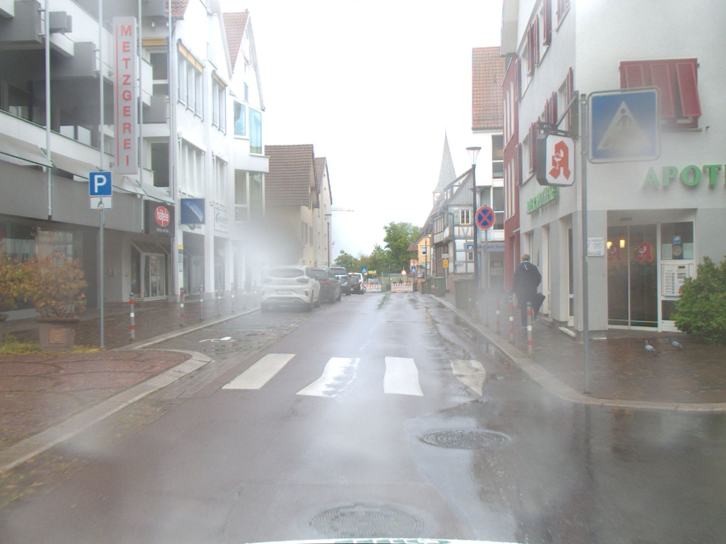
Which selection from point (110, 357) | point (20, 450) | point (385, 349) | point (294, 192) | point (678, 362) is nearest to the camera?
point (20, 450)

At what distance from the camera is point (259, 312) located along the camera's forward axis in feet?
80.8

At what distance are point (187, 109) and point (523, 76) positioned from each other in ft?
80.7

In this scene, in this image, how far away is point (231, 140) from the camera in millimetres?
38277

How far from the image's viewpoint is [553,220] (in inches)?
691

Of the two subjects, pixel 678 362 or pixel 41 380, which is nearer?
pixel 41 380

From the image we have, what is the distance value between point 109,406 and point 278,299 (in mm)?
16718

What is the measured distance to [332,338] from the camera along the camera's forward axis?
15560 millimetres

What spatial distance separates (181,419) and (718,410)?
567cm

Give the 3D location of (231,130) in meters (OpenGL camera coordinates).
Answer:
(-6.88, 7.07, -38.23)

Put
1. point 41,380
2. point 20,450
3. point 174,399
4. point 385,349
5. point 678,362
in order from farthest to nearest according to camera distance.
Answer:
point 385,349, point 678,362, point 41,380, point 174,399, point 20,450

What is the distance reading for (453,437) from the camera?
6682 millimetres

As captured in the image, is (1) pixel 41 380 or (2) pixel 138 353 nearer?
(1) pixel 41 380

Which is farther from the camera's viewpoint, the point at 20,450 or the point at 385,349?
the point at 385,349

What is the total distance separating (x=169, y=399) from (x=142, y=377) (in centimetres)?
171

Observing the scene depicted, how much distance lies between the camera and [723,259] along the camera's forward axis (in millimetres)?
13969

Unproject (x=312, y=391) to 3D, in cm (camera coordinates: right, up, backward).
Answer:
(-63, -142, -911)

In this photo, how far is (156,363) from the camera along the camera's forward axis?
1131 cm

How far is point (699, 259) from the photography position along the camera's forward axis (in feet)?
46.6

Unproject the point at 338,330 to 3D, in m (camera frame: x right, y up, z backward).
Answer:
(-0.60, -1.33, -17.50)

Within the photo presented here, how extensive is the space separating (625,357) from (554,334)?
3.98 meters

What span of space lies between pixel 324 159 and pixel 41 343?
6145 cm

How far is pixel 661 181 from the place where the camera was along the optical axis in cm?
1402
